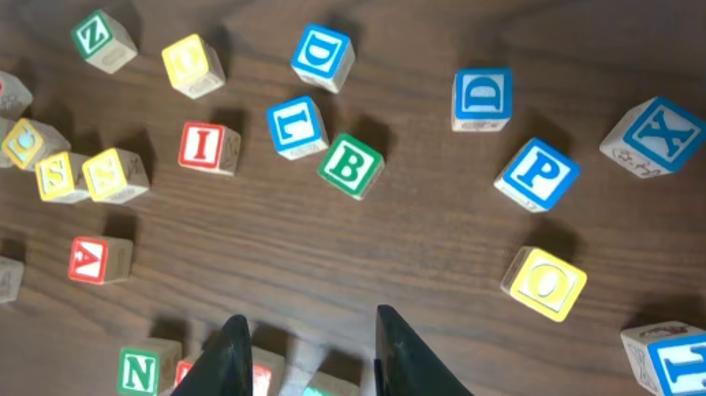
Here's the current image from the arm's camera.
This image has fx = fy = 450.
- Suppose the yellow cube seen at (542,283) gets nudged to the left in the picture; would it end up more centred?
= yes
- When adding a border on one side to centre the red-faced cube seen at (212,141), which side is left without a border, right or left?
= right
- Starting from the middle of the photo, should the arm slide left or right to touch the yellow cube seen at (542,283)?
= right
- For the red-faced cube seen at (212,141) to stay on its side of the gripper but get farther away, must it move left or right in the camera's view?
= left
